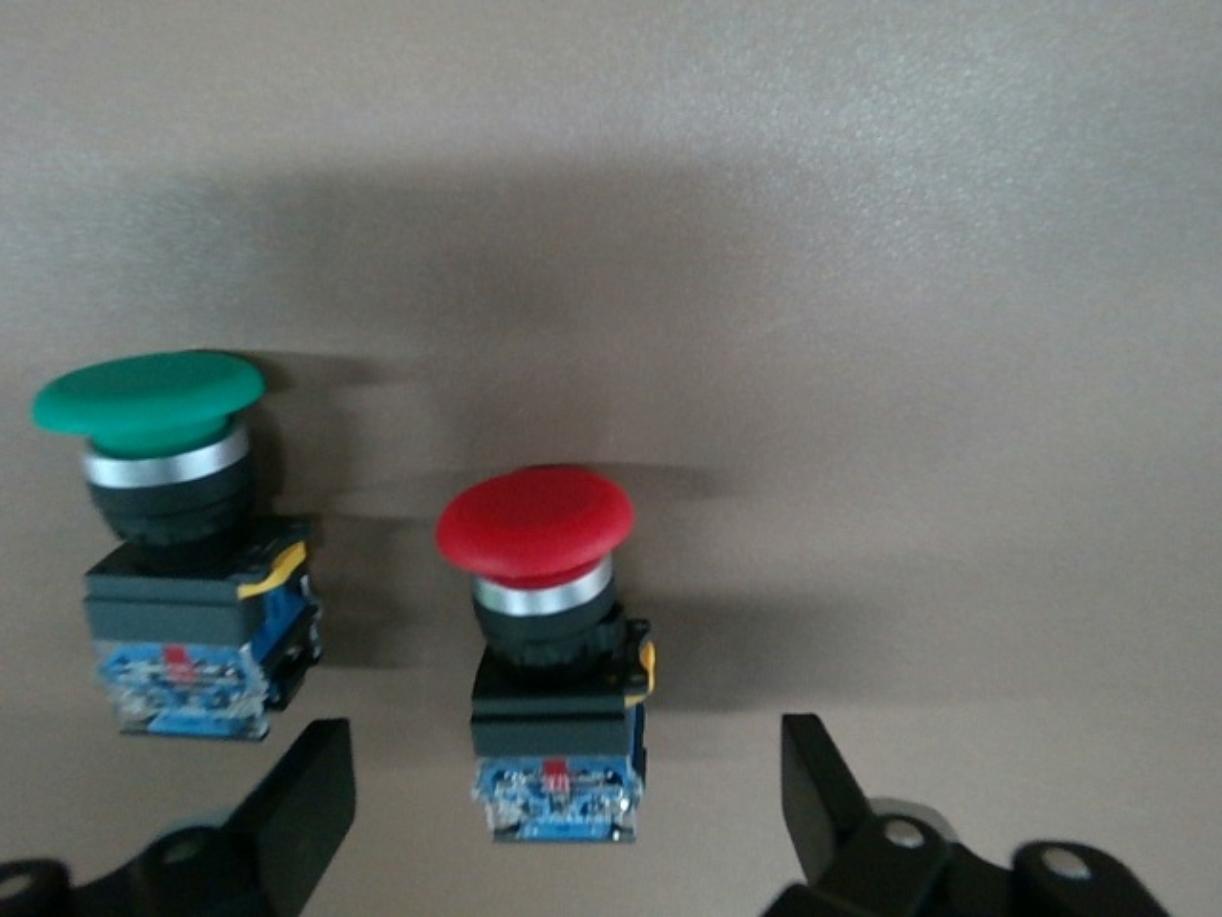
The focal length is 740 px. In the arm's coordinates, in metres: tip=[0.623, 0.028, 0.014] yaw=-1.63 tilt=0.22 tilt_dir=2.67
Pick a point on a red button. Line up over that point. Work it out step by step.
Red button: pixel (531, 526)
Going straight down, the gripper lands at: (566, 730)
Offset right in the image ≈ -0.004 m
Offset up in the image ≈ 0.053 m
Image right, in the arm's axes = (cos(yaw), sin(yaw)) = (cos(-1.63), sin(-1.63)) = (-0.059, -0.998)
Image up, in the arm's axes = (-sin(yaw), cos(yaw)) = (0.998, -0.059)
Move = offset right * image right + offset up * image up = -0.004 * (-0.059, -0.998) + 0.053 * (0.998, -0.059) = (0.053, 0.001) m
Target = tip + move = (0.623, 0.028) + (0.053, 0.001) = (0.676, 0.029) m
Distance to move = sqrt(0.053^2 + 0.001^2) = 0.053 m
Lined up already (within 0.02 m)? 0.053 >= 0.02, so no
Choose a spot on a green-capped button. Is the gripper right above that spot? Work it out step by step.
Green-capped button: pixel (149, 405)
Going straight down, the gripper lands at: (566, 730)
Offset right in the image ≈ -0.074 m
Offset up in the image ≈ 0.077 m
Image right, in the arm's axes = (cos(yaw), sin(yaw)) = (cos(-1.63), sin(-1.63)) = (-0.059, -0.998)
Image up, in the arm's axes = (-sin(yaw), cos(yaw)) = (0.998, -0.059)
Move = offset right * image right + offset up * image up = -0.074 * (-0.059, -0.998) + 0.077 * (0.998, -0.059) = (0.081, 0.069) m
Target = tip + move = (0.623, 0.028) + (0.081, 0.069) = (0.704, 0.097) m
Distance to move = sqrt(0.081^2 + 0.069^2) = 0.106 m
Lined up (within 0.02 m)? 0.106 >= 0.02, so no
